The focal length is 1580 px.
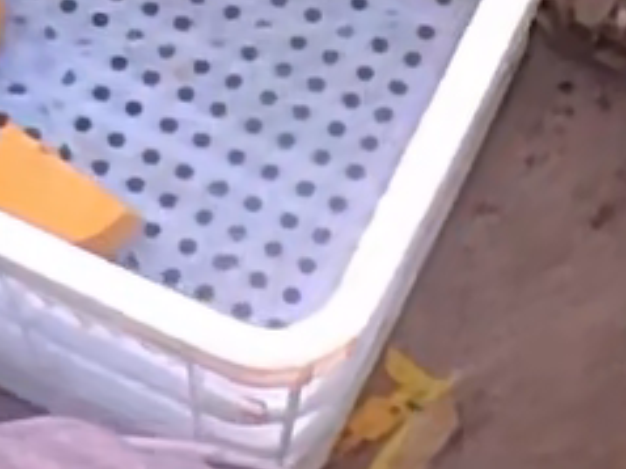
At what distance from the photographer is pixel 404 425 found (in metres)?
0.841

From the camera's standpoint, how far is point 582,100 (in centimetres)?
91.0

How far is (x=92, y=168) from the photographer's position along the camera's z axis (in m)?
0.883

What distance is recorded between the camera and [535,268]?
0.880m

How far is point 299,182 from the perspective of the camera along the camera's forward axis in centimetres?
88.3

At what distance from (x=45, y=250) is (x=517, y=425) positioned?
0.361m

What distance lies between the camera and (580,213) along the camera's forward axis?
2.909 ft

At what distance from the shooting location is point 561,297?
0.876 metres

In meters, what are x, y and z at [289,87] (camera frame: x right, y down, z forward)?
(-0.013, -0.083, 0.900)

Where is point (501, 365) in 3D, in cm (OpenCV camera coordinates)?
(10.3, 7.1, 85.6)

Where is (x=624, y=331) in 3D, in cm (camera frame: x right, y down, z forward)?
(17.3, 5.4, 87.6)

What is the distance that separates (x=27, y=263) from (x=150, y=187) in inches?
12.25

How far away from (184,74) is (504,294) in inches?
8.67

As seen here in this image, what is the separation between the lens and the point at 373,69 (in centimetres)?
90.6

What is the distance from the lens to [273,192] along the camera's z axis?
88.0cm
